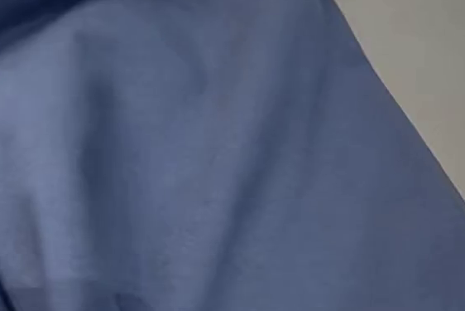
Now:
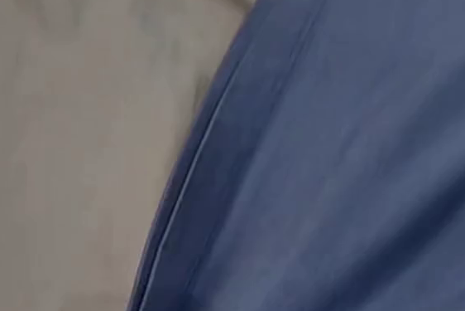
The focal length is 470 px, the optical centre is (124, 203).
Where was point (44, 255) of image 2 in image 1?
out of view
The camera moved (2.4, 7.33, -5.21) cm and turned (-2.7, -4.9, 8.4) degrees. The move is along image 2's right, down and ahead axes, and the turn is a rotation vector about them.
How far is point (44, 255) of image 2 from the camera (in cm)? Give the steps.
Same point in image 1: out of view, so can't triangulate
Depth ~ 15.7 cm
